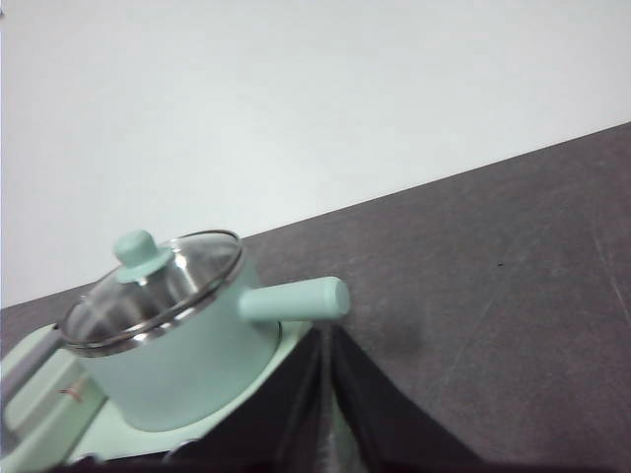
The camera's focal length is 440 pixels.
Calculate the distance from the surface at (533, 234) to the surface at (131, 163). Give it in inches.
around 26.2 in
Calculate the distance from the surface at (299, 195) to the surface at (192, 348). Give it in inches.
around 19.3 in
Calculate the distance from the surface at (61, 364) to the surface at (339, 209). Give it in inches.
around 19.1 in
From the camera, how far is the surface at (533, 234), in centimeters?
around 50.1 cm
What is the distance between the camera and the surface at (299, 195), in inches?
around 30.9 in
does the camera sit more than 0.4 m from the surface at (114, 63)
yes
